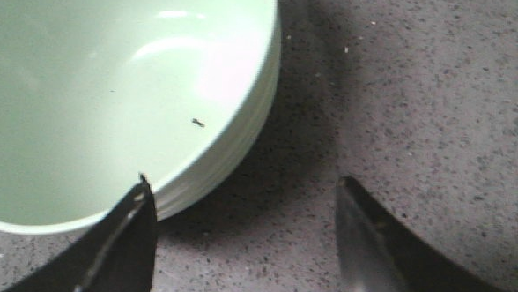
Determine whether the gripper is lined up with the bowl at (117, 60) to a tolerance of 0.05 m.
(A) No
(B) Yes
(A) No
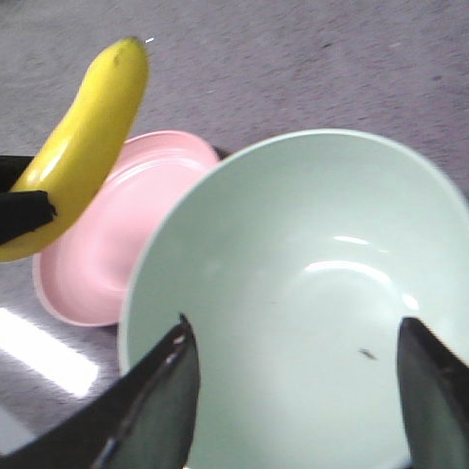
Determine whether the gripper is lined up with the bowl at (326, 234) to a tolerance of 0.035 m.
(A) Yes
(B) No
(B) No
